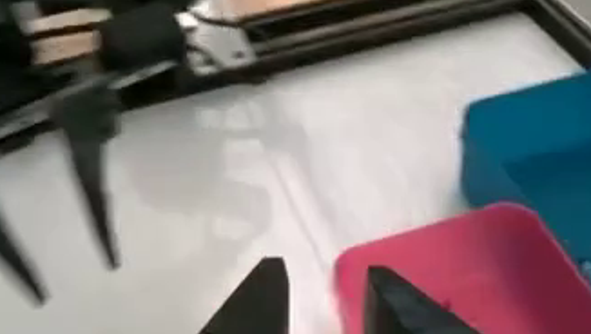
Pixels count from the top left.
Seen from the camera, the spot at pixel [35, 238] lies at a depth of 18.5 inches.
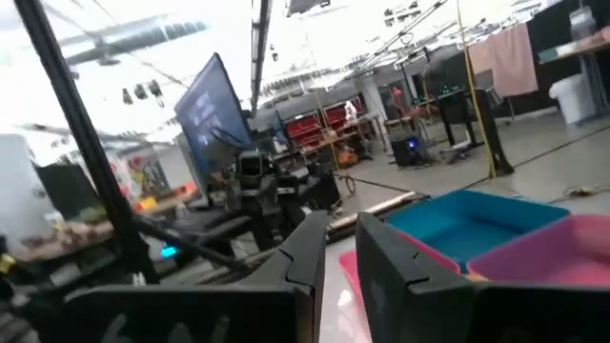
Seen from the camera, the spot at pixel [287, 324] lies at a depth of 1.5 inches.
